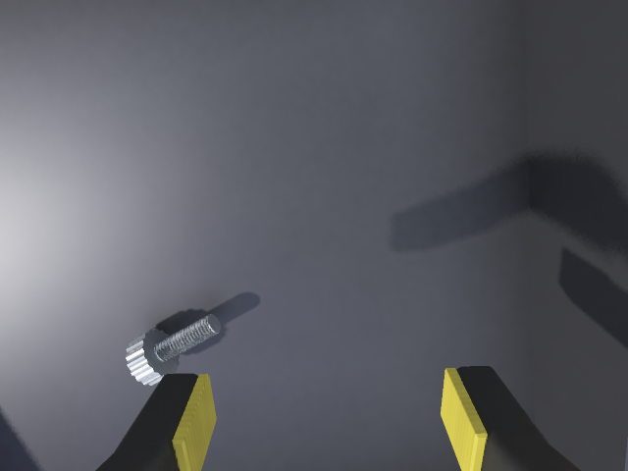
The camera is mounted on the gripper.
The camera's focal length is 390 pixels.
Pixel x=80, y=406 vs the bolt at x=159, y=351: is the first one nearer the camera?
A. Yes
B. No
B.
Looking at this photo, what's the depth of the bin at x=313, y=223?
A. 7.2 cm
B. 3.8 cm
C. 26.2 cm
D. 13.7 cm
D.
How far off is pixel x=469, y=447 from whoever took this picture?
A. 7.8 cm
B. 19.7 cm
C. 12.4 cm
A.
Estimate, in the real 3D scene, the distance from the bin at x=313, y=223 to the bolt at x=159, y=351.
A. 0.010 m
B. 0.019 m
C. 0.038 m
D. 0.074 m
D.
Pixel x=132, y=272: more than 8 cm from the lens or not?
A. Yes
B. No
A.
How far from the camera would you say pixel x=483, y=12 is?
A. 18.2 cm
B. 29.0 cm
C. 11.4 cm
C.
